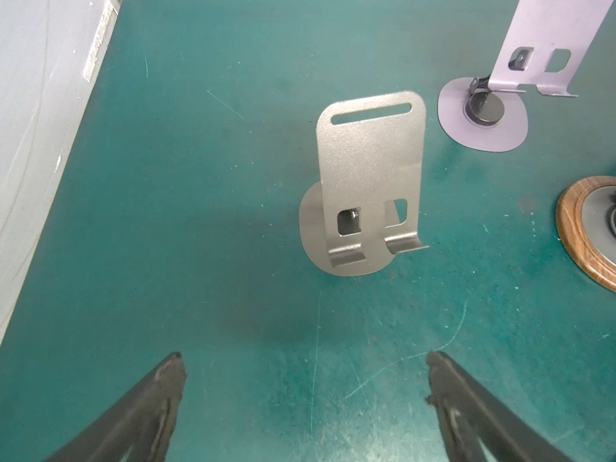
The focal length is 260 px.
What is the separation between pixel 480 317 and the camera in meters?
0.191

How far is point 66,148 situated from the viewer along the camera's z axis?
25.0 cm

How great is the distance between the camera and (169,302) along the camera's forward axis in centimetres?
19.7

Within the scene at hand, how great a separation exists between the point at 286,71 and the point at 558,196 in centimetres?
27.4

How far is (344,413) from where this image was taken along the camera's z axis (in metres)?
0.173

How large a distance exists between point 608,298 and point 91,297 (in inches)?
15.35

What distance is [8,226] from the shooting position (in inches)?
9.05

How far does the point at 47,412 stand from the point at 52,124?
9.89 inches

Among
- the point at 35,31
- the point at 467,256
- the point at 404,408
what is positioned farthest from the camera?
the point at 35,31

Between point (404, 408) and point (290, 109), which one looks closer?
point (404, 408)

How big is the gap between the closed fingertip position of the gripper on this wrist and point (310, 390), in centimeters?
9.8

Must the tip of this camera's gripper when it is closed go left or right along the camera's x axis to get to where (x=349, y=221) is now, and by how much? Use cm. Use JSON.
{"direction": "right", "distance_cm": 2.7}

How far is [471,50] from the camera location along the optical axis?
278mm

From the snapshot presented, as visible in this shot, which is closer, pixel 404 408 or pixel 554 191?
pixel 404 408

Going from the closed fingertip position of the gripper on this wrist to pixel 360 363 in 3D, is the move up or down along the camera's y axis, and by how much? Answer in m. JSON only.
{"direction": "down", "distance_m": 0.037}

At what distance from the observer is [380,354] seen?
0.184 metres

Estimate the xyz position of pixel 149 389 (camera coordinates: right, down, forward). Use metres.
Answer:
(-0.046, 0.042, 0.075)

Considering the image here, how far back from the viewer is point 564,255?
0.205 metres

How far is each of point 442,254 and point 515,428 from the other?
15.6 cm

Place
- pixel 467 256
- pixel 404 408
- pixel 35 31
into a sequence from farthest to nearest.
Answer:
pixel 35 31 > pixel 467 256 > pixel 404 408

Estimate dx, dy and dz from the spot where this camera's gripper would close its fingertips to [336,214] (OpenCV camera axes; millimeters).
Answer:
(18, -57, 54)

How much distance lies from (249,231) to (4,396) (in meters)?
0.196

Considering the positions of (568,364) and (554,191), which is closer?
(568,364)

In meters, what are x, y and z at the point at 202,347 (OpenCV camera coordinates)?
(-0.076, 0.078, 0.187)

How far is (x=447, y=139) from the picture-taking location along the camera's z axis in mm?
241

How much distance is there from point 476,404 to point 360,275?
5.10 inches

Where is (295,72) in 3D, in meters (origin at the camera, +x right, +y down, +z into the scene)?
(-0.013, -0.157, 0.270)
